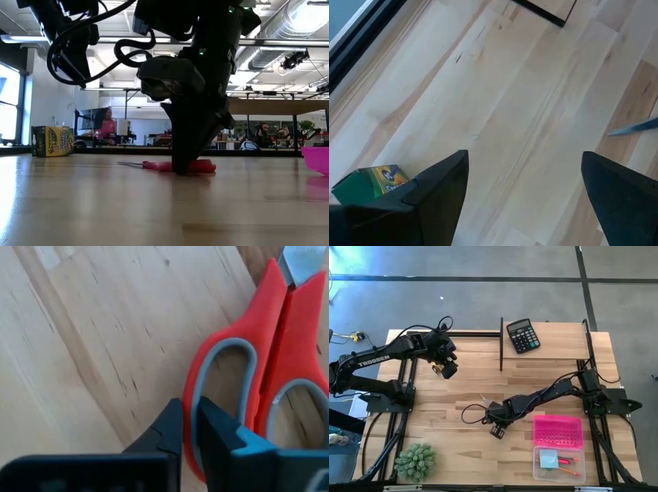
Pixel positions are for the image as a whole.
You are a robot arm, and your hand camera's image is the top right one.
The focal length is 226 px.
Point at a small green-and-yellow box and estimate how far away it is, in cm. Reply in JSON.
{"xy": [372, 183], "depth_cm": 19.7}
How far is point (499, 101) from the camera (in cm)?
29.2
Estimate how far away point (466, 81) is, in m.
0.294
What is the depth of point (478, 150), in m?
0.278
